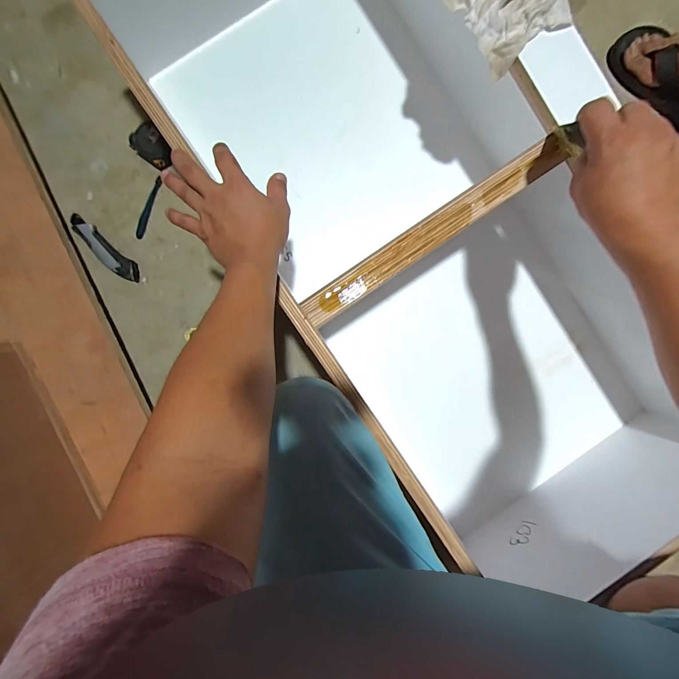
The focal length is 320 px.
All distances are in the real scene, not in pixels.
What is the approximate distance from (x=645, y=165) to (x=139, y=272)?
0.711m

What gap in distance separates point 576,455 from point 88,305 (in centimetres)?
94.5

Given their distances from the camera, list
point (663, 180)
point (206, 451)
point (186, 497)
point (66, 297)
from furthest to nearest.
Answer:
1. point (66, 297)
2. point (663, 180)
3. point (206, 451)
4. point (186, 497)

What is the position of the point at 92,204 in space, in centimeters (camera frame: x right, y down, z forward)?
(-45.4, -24.7, 59.3)

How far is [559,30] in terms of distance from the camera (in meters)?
0.396

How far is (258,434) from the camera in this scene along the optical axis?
8.89 inches

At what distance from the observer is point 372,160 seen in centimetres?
61.2

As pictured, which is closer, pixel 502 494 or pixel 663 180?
pixel 663 180

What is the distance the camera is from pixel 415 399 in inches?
25.34

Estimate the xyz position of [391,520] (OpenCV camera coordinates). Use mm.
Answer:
(54, 190, 339)

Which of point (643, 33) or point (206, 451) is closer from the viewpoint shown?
point (206, 451)

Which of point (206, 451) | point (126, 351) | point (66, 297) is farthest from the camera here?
point (126, 351)

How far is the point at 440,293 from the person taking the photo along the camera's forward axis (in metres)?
0.623

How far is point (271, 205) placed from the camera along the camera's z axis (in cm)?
36.1

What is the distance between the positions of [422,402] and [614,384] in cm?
38.1

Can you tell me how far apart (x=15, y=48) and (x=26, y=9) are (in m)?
0.071

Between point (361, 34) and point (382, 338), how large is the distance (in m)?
0.568

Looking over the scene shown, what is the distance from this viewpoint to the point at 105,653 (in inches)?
4.53

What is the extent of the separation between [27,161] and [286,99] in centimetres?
46.7

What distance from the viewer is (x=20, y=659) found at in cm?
12.0

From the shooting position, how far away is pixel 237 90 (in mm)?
582

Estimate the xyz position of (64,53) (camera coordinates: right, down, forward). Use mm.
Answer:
(-495, -514, 581)

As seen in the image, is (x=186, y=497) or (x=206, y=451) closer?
(x=186, y=497)
